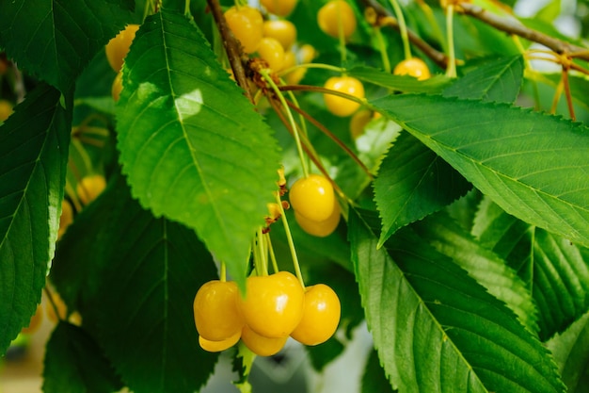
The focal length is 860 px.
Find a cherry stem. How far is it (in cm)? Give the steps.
Location: (289, 120)
Edges: (266, 70), (308, 176)
Size in the image = sqrt((308 - 266)**2 + (176 - 70)**2) = 114 px
Real size ~ 4.2 cm
Depth = focal length * real size / size in the image = 860 * 4.2 / 114 = 31.7 cm
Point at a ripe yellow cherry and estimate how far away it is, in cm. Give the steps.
Location: (273, 304)
Edges: (259, 334), (287, 271)
Size in the image = sqrt((287 - 259)**2 + (334 - 271)**2) = 69 px
Real size ~ 2.1 cm
Depth = focal length * real size / size in the image = 860 * 2.1 / 69 = 26.2 cm
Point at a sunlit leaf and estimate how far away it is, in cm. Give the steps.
Location: (194, 139)
Edges: (147, 20), (243, 284)
Size in the image = sqrt((243 - 147)**2 + (284 - 20)**2) = 281 px
Real size ~ 8.3 cm
Depth = focal length * real size / size in the image = 860 * 8.3 / 281 = 25.4 cm
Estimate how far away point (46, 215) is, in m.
0.294
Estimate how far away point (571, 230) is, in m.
0.272
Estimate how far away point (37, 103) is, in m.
0.321
